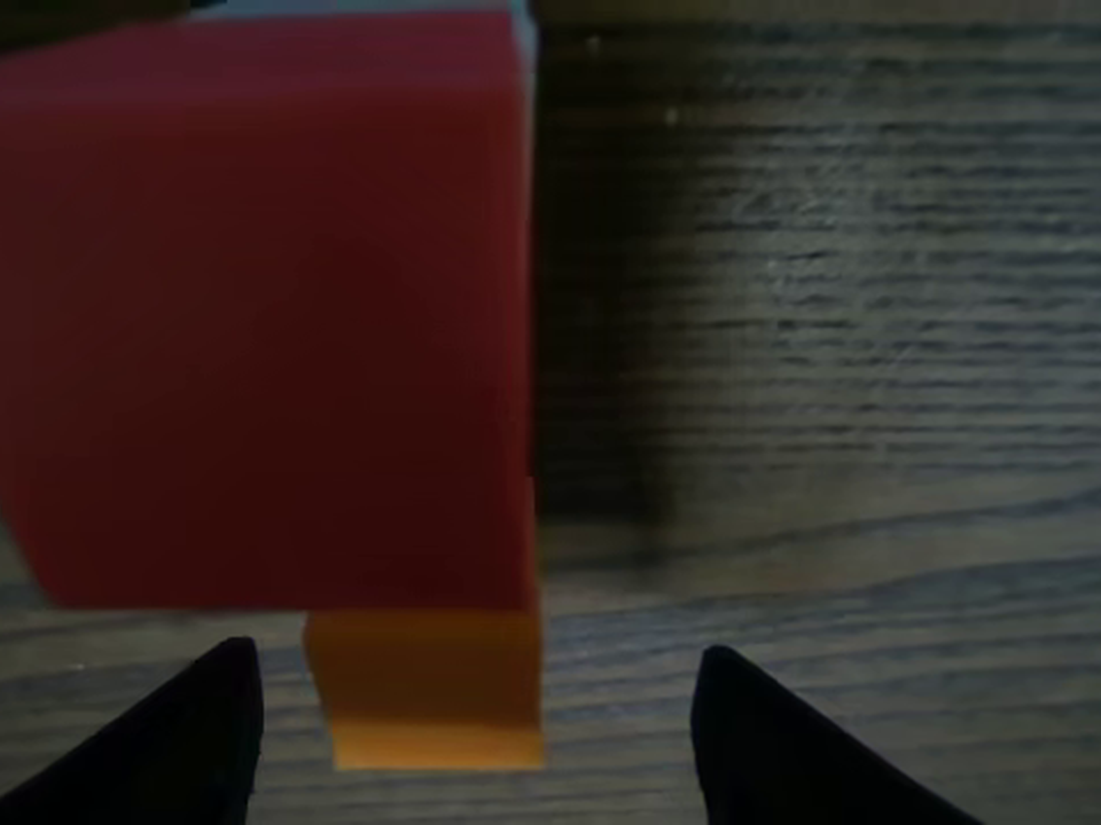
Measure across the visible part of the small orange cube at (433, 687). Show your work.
Real span ≈ 2.5 cm
Endpoints: (318, 690), (541, 686)
Span in the image = √((541 − 318)² + (690 − 686)²) = 223 px
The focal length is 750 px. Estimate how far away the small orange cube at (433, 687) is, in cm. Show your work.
Depth = focal length × real span / span in the image = 750 × 2.5 / 223 = 8.4 cm
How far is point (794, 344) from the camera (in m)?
0.086
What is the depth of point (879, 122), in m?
0.073
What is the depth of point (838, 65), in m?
0.070
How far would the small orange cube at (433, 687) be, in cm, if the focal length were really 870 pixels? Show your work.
Depth = focal length × real span / span in the image = 870 × 2.5 / 223 = 9.8 cm
